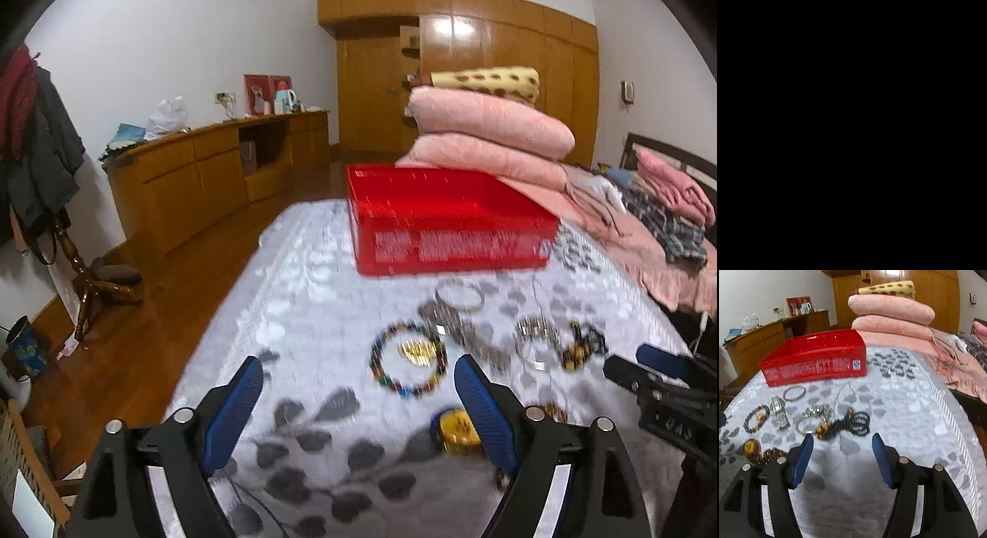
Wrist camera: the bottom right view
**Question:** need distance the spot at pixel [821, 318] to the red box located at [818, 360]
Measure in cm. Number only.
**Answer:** 258

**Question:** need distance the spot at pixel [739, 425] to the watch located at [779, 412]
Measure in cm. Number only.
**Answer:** 10

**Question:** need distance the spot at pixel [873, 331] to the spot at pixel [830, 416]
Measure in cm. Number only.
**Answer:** 87

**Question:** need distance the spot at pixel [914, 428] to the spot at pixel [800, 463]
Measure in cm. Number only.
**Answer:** 15

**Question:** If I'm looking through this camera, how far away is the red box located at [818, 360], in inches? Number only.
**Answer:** 9

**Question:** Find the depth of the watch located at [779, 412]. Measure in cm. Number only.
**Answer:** 19

